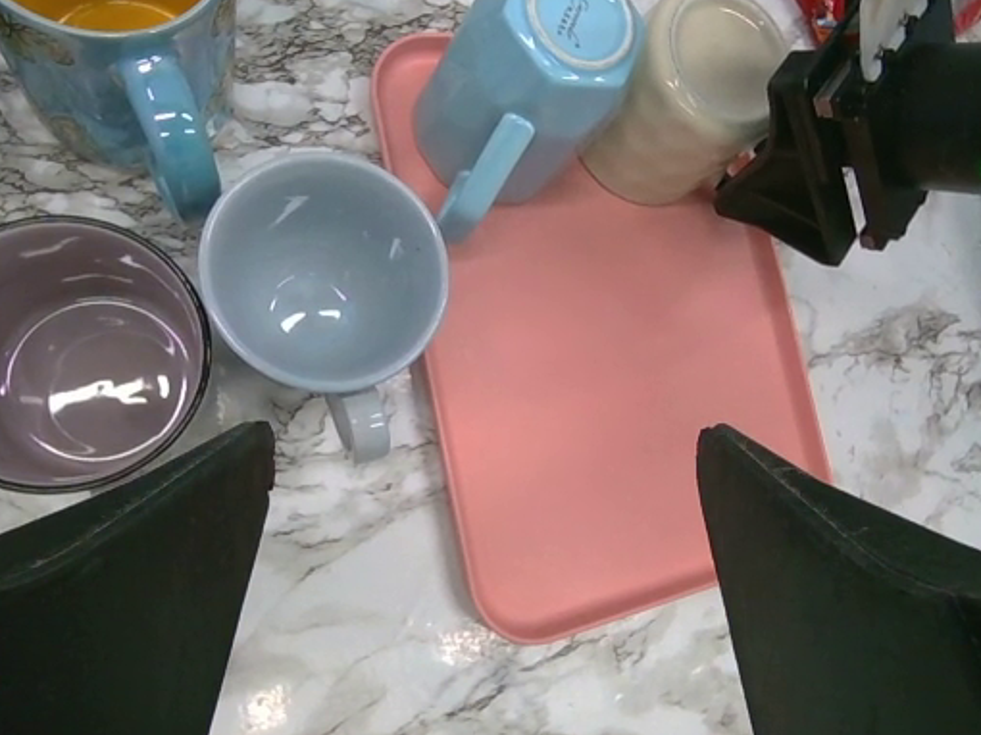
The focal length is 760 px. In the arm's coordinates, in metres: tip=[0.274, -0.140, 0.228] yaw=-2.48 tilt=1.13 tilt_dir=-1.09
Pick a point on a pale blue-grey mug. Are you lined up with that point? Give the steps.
Pale blue-grey mug: at (324, 268)
Going straight down, the gripper lands at: (335, 482)
Offset right in the picture ≈ -0.015 m
Offset up in the picture ≈ 0.089 m
Picture right, in the arm's axes = (cos(yaw), sin(yaw)) = (cos(-2.48), sin(-2.48)) = (-0.789, -0.614)
Picture up, in the arm's axes = (-sin(yaw), cos(yaw)) = (0.614, -0.789)
Move = offset right × picture right + offset up × picture up = -0.015 × (-0.789, -0.614) + 0.089 × (0.614, -0.789) = (0.066, -0.061) m
Goal = tip + move = (0.274, -0.140) + (0.066, -0.061) = (0.340, -0.201) m
Distance to move = √(0.066² + (-0.061)²) = 0.090 m
Lined up (within 0.02 m)? 0.090 ≥ 0.02, so no
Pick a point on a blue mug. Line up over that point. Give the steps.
Blue mug: at (533, 72)
Going straight down, the gripper lands at: (335, 482)
Offset right in the picture ≈ 0.053 m
Offset up in the picture ≈ 0.155 m
Picture right, in the arm's axes = (cos(yaw), sin(yaw)) = (cos(-2.48), sin(-2.48)) = (-0.789, -0.614)
Picture up, in the arm's axes = (-sin(yaw), cos(yaw)) = (0.614, -0.789)
Move = offset right × picture right + offset up × picture up = 0.053 × (-0.789, -0.614) + 0.155 × (0.614, -0.789) = (0.053, -0.155) m
Goal = tip + move = (0.274, -0.140) + (0.053, -0.155) = (0.327, -0.295) m
Distance to move = √(0.053² + (-0.155)²) = 0.164 m
Lined up already (within 0.02 m)? 0.164 ≥ 0.02, so no
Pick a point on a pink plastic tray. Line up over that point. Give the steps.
Pink plastic tray: at (614, 328)
Going straight down, the gripper lands at: (335, 482)
Offset right in the picture ≈ 0.142 m
Offset up in the picture ≈ 0.083 m
Picture right, in the arm's axes = (cos(yaw), sin(yaw)) = (cos(-2.48), sin(-2.48)) = (-0.789, -0.614)
Picture up, in the arm's axes = (-sin(yaw), cos(yaw)) = (0.614, -0.789)
Move = offset right × picture right + offset up × picture up = 0.142 × (-0.789, -0.614) + 0.083 × (0.614, -0.789) = (-0.061, -0.153) m
Goal = tip + move = (0.274, -0.140) + (-0.061, -0.153) = (0.213, -0.293) m
Distance to move = √((-0.061)² + (-0.153)²) = 0.165 m
Lined up already (within 0.02 m)? 0.165 ≥ 0.02, so no
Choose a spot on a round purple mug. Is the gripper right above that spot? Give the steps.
Round purple mug: at (54, 341)
Going straight down, the gripper lands at: (335, 482)
Offset right in the picture ≈ -0.117 m
Offset up in the picture ≈ 0.055 m
Picture right, in the arm's axes = (cos(yaw), sin(yaw)) = (cos(-2.48), sin(-2.48)) = (-0.789, -0.614)
Picture up, in the arm's axes = (-sin(yaw), cos(yaw)) = (0.614, -0.789)
Move = offset right × picture right + offset up × picture up = -0.117 × (-0.789, -0.614) + 0.055 × (0.614, -0.789) = (0.126, 0.028) m
Goal = tip + move = (0.274, -0.140) + (0.126, 0.028) = (0.400, -0.112) m
Distance to move = √(0.126² + 0.028²) = 0.129 m
Lined up (within 0.02 m)? 0.129 ≥ 0.02, so no
